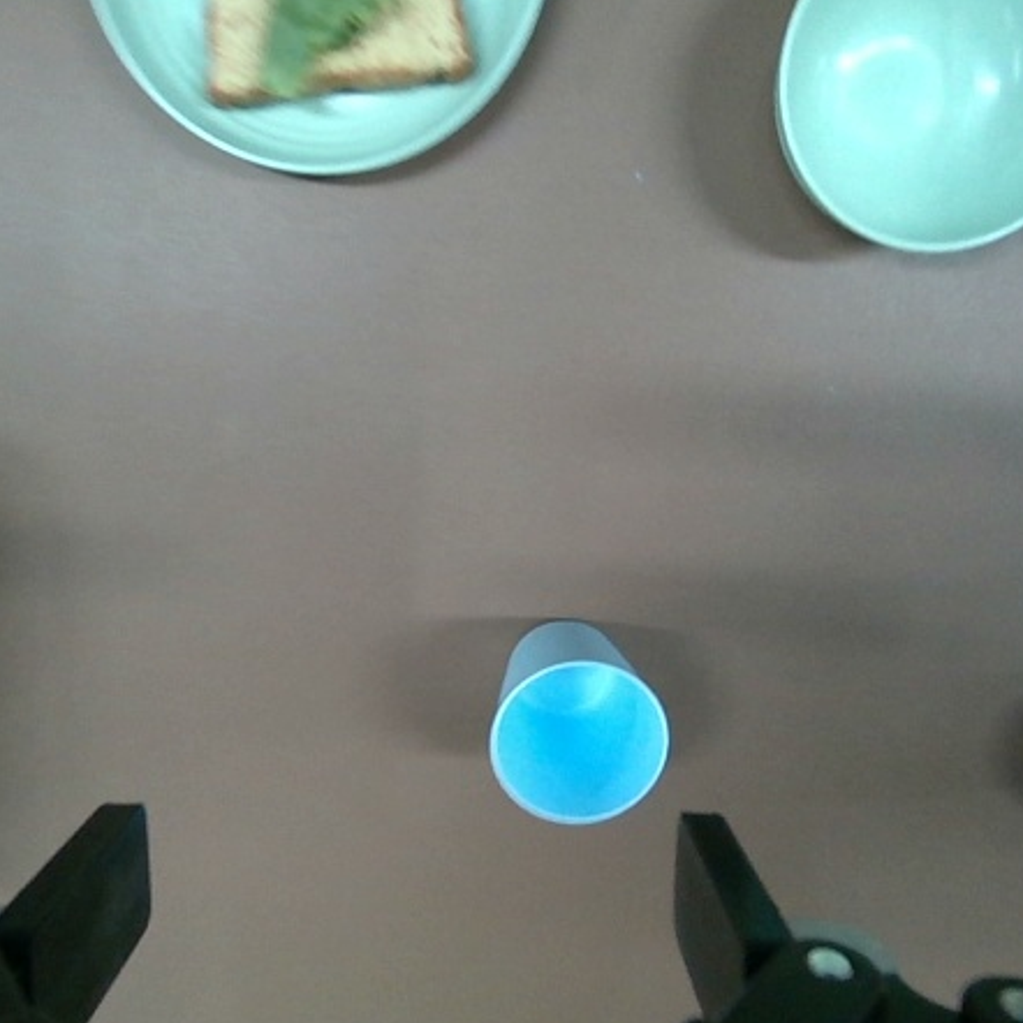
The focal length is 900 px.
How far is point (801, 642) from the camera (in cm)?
46.6
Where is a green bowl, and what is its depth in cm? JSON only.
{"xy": [950, 84], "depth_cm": 39.0}
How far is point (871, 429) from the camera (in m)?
0.440
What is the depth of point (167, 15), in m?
0.395
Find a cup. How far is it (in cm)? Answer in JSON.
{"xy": [579, 741], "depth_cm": 45.1}
